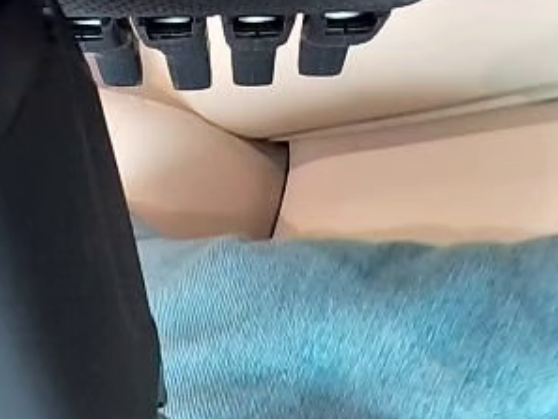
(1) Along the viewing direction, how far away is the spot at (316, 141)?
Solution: approx. 52.8 cm
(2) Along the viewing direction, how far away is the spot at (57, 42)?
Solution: approx. 6.0 cm
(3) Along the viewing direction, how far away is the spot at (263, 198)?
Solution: approx. 54.5 cm
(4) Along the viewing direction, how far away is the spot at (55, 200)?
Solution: approx. 5.8 cm
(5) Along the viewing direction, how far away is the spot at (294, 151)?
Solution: approx. 55.7 cm
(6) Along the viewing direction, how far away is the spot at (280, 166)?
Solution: approx. 55.8 cm
